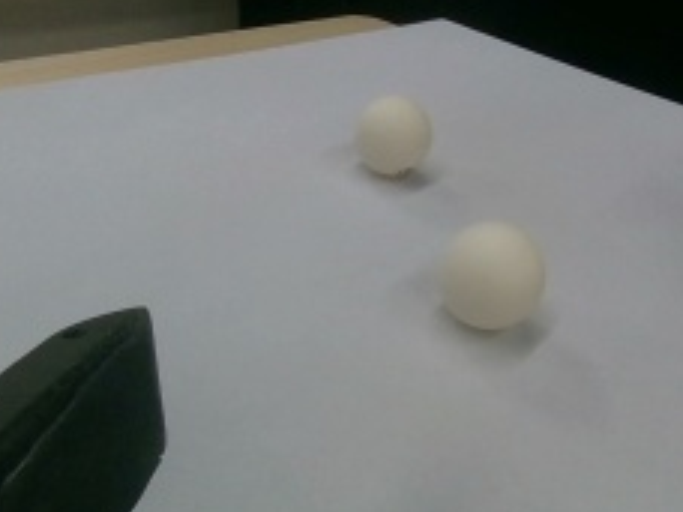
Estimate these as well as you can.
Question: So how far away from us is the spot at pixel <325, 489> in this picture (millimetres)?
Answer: 180 mm

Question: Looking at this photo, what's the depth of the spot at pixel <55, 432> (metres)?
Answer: 0.064 m

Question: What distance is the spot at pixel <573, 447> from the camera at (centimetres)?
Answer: 19.9 cm

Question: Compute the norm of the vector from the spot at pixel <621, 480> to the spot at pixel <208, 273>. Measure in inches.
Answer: 6.6 in

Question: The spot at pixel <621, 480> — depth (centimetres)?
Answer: 18.9 cm

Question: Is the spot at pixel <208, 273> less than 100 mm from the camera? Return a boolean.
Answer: false

